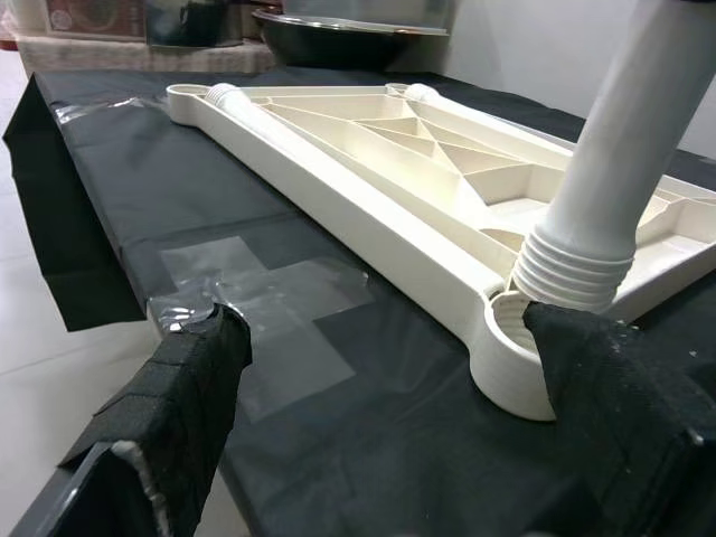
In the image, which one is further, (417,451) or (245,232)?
(245,232)

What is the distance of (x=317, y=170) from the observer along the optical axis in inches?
13.54

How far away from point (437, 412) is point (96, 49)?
1029 millimetres

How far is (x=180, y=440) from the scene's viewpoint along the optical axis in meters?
0.07

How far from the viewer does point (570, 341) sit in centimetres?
8.7

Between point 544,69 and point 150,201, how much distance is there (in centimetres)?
78.8

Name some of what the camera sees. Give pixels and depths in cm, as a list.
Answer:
- socket (510, 364): 19.4 cm

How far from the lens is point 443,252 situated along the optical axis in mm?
257

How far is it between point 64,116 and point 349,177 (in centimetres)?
37.0

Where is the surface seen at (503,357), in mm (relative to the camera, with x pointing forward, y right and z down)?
(196, 61, 39)

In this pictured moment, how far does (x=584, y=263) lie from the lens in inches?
7.27

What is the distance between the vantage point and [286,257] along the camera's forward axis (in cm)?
30.3

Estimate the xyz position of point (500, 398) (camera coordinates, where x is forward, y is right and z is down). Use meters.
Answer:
(0.204, 0.063, 0.059)

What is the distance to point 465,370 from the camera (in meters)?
0.23

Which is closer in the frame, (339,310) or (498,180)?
(339,310)

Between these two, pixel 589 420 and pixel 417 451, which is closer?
pixel 589 420

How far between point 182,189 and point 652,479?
37.6 centimetres

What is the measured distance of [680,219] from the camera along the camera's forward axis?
391 millimetres
